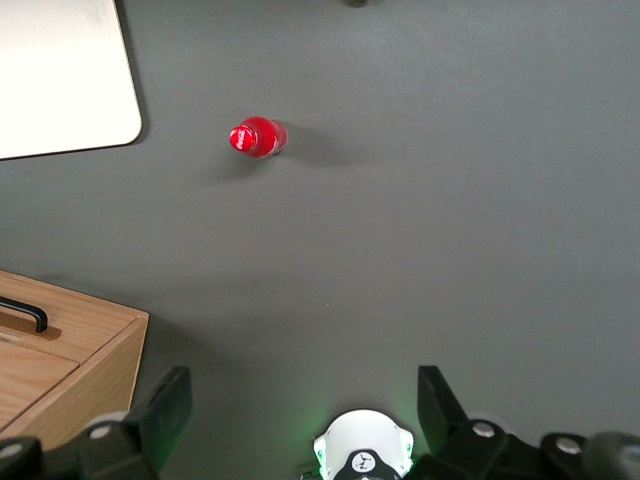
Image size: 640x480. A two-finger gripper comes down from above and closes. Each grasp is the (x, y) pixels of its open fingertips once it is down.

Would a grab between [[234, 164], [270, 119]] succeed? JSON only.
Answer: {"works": true}

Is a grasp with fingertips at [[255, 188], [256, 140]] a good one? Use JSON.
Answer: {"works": false, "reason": "finger_hits_object"}

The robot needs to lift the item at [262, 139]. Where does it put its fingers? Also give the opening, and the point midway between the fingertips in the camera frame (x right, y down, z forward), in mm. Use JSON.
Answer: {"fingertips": [[254, 115], [255, 164]], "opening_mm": 56, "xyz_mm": [-81, -118, 453]}

